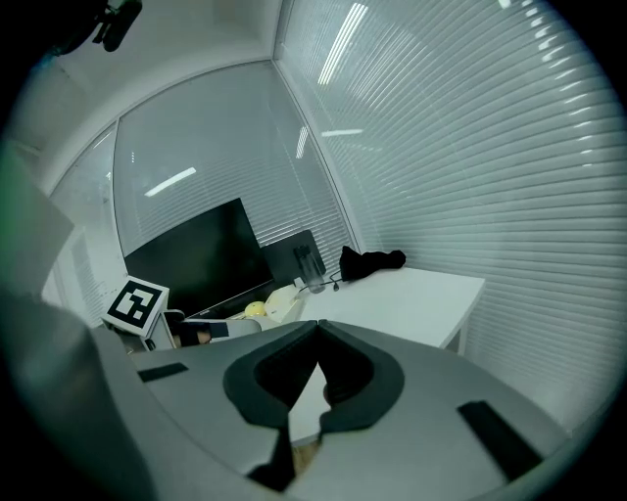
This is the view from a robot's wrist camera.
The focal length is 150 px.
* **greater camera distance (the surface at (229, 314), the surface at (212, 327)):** The surface at (229, 314).
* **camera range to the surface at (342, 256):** 662 mm.
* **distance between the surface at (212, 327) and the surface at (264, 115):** 1059 mm.
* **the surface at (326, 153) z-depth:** 733 mm.
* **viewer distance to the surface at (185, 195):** 582 mm.
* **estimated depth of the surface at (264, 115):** 684 mm.
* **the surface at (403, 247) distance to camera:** 532 mm.
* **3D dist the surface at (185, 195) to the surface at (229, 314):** 630 mm.
